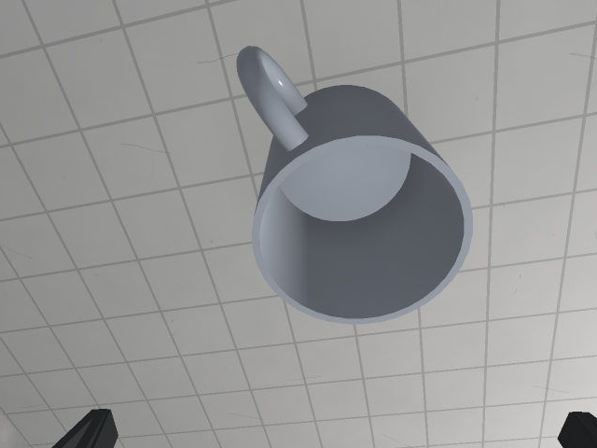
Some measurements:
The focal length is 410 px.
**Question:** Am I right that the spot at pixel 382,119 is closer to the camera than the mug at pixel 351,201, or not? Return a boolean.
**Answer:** True

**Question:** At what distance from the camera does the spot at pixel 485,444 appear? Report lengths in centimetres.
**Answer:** Maybe 34.6 centimetres.

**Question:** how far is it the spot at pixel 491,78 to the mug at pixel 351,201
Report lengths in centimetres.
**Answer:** Approximately 9.2 centimetres.

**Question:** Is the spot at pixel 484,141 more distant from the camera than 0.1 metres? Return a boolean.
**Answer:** True

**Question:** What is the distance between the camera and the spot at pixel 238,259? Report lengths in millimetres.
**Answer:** The camera is 262 millimetres from the spot at pixel 238,259.

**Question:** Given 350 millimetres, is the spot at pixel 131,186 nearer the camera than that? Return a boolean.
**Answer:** True

